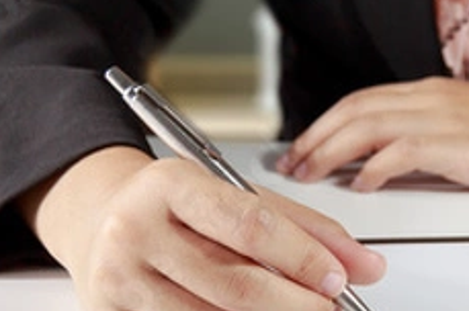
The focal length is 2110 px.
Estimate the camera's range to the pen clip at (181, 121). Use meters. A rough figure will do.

0.72 m

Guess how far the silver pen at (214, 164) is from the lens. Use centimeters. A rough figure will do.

71 cm

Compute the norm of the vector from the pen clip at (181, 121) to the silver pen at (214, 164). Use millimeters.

20 mm

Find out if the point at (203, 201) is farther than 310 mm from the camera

yes

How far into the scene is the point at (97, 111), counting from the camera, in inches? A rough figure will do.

31 in

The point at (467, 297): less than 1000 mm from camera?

yes

